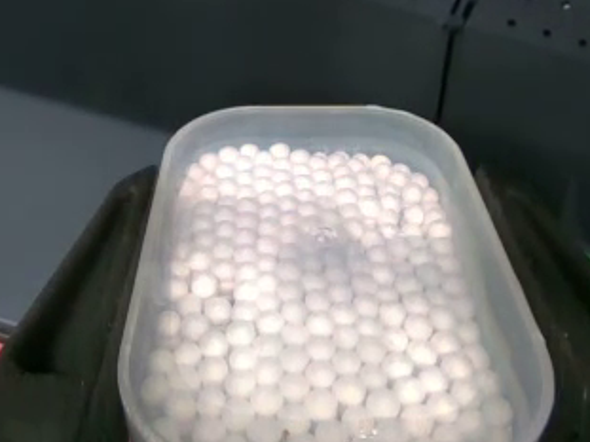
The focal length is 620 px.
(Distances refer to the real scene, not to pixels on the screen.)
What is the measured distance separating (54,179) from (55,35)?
11.2 cm

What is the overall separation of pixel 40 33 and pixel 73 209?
137mm

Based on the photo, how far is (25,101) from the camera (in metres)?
0.36

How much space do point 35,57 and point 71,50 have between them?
0.88 inches

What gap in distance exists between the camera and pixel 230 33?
410mm

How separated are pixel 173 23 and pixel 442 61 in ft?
0.61

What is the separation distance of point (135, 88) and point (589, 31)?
31.3 cm

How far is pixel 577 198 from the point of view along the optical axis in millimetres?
386

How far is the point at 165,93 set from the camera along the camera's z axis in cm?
37.4

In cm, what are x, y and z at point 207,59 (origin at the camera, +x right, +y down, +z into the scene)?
(-5.6, -10.3, 39.3)

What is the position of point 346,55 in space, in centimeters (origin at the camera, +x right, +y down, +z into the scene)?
(3.4, -11.0, 41.6)

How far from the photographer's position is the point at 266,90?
15.23 inches

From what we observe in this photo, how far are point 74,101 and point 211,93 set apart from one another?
0.08m

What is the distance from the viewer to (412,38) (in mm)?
435

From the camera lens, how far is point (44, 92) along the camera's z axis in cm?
36.2

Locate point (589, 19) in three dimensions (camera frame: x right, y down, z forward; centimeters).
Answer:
(20.1, -13.8, 43.1)

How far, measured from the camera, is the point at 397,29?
0.44 metres

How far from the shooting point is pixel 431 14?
450 mm
